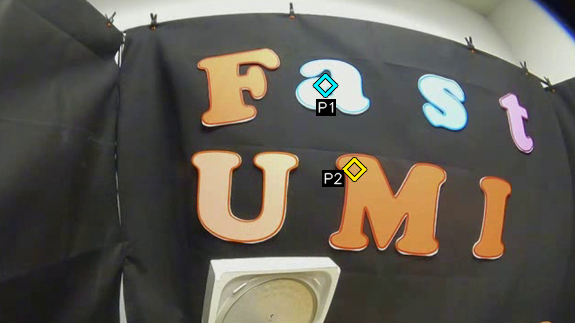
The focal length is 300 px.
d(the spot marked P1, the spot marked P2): 32.0 centimetres
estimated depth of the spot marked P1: 92.9 centimetres
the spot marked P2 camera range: 84.7 centimetres
